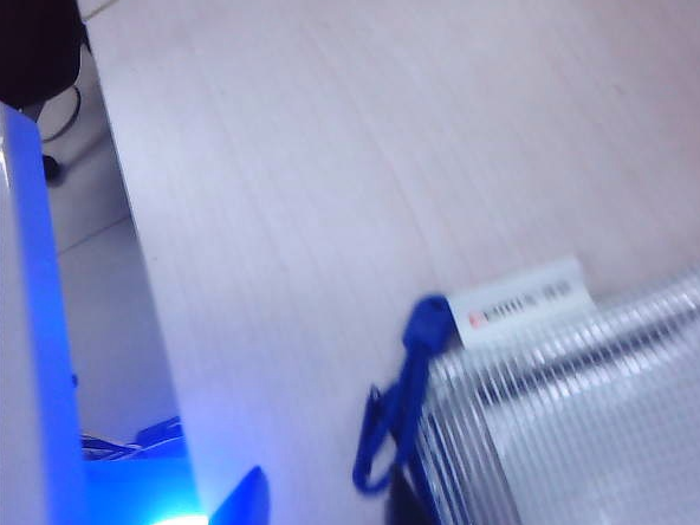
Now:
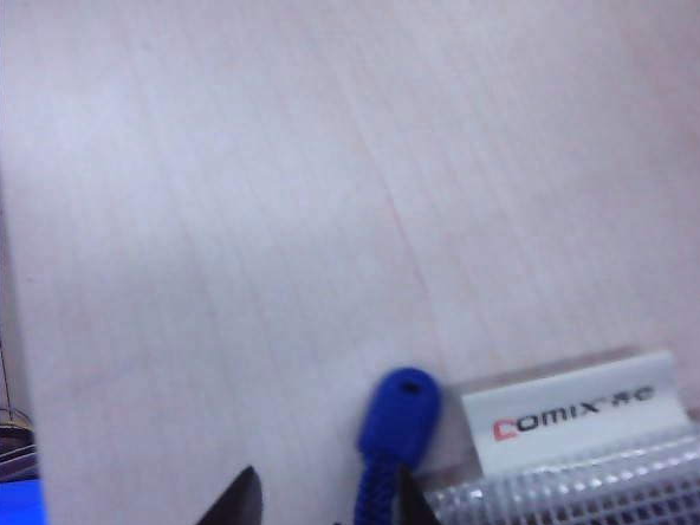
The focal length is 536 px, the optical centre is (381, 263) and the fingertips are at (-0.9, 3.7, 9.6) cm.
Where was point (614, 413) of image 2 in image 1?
[546, 300]
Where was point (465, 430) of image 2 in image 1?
[454, 324]
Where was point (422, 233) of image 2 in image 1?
[420, 203]
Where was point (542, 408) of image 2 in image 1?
[499, 301]
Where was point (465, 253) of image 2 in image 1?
[448, 212]
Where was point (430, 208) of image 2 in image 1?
[425, 185]
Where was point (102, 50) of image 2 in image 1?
[189, 96]
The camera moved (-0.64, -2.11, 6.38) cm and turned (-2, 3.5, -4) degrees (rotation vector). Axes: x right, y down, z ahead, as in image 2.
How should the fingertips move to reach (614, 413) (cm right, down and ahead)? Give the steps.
In image 1: (546, 300)
Lens distortion: small
Corrected for the turn = (546, 300) rotated by (2, -3.5, 4) degrees = (508, 291)
Shift in y = 291 - 413 = -122 px
Pixels from centre = 291 - 263 = 28 px
Depth = (focal length * move down - pixels from centre * move ahead) / shift = (536 * (-2.11) - 28 * 6.38) / (-122) = (-1130.96 - 178.64) / (-122) = -1309.6 / (-122) = 10.7 cm
Right of the camera = (x - centre x) * depth / focal length = (614 - 381) * 10.7 / 536 = 4.7 cm
Down from the camera = (y - centre y) * depth / focal length = (413 - 263) * 10.7 / 536 = 3.0 cm
Offset = (right, down, depth) - fingertips = (4.7, 3.0, 10.7) - (-0.9, 3.7, 9.6) = (5.6, -0.7, 1.1) cm
If I closed now, would that point be between the fingertips? no
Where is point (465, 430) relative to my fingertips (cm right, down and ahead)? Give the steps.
In image 1: (454, 324)
Lens distortion: small
Corrected for the turn = (454, 324) rotated by (2, -3.5, 4) degrees = (417, 309)
Shift in y = 309 - 430 = -121 px
Pixels from centre = 309 - 263 = 46 px
Depth = (focal length * move down - pixels from centre * move ahead) / shift = (536 * (-2.11) - 46 * 6.38) / (-121) = (-1130.96 - 293.48) / (-121) = -1424.44 / (-121) = 11.8 cm
Right of the camera = (x - centre x) * depth / focal length = (465 - 381) * 11.8 / 536 = 1.8 cm
Down from the camera = (y - centre y) * depth / focal length = (430 - 263) * 11.8 / 536 = 3.7 cm
Offset = (right, down, depth) - fingertips = (1.8, 3.7, 11.8) - (-0.9, 3.7, 9.6) = (2.7, 0.0, 2.2) cm
If I closed now, would that point be between the fingertips? no
